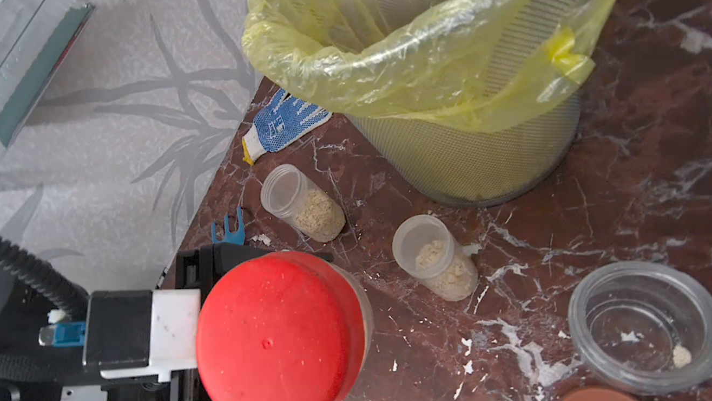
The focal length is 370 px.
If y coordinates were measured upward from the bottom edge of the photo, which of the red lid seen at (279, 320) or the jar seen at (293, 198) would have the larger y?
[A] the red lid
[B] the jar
[B]
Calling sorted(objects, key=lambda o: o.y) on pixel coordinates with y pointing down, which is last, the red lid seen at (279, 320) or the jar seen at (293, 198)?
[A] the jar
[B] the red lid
[B]
